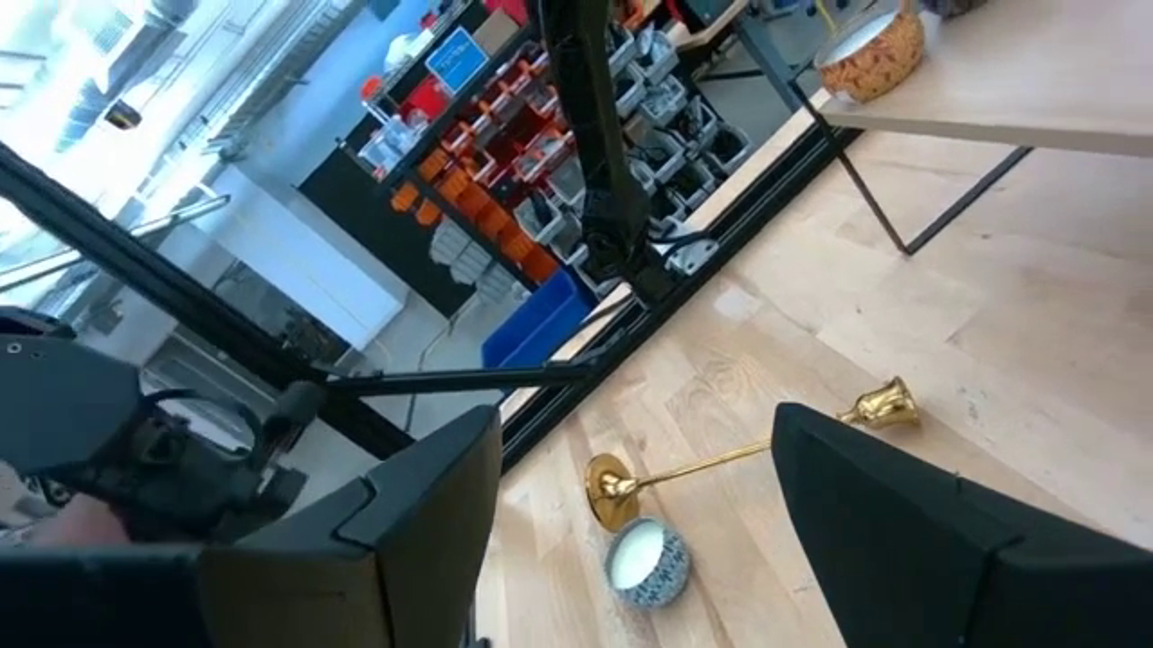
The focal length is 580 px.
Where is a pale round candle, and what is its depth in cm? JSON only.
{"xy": [642, 542], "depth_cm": 42.8}
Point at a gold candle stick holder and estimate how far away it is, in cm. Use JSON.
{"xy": [887, 405], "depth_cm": 36.6}
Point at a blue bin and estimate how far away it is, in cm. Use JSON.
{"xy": [543, 324], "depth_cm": 237.0}
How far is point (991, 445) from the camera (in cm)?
32.5
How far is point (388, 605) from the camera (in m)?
0.060
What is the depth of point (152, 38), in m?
3.433
